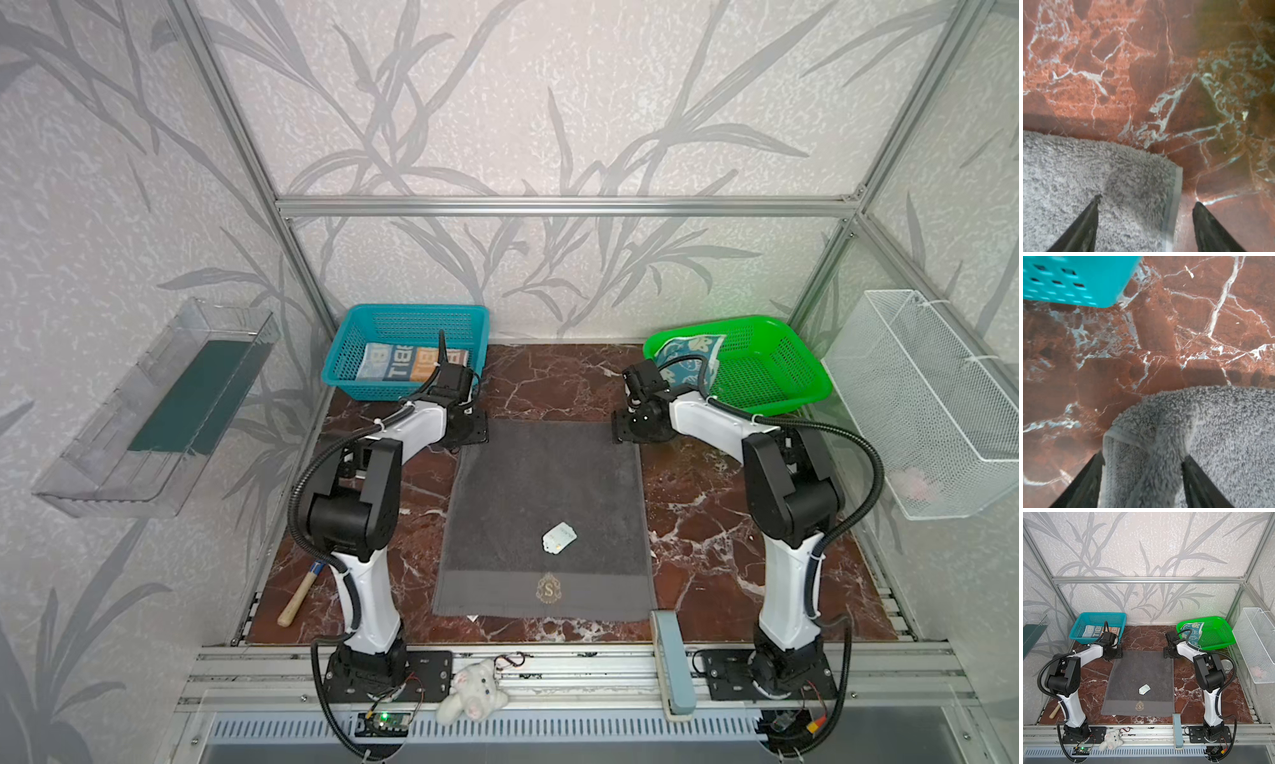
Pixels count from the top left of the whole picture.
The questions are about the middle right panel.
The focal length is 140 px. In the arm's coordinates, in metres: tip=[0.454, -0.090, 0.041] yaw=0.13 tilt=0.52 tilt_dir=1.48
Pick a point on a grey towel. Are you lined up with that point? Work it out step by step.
Grey towel: pixel (1246, 441)
Spot straight below the gripper: (1136, 444)
Error right in the picture: about 0.089 m
Error up in the picture: about 0.004 m
Picture right, in the arm's axes = (cos(yaw), sin(yaw)) = (cos(0.13), sin(0.13)) = (0.992, 0.130)
Picture up, in the arm's axes = (-sin(yaw), cos(yaw)) = (-0.130, 0.992)
Move = error right * picture right + error up * picture up = 0.089 * (0.992, 0.130) + 0.004 * (-0.130, 0.992) = (0.088, 0.016) m
Goal = tip + move = (0.454, -0.090) + (0.088, 0.016) = (0.542, -0.074) m
Distance to move = sqrt(0.088^2 + 0.016^2) = 0.089 m
Lined up (within 0.02 m)? 0.089 >= 0.02, so no
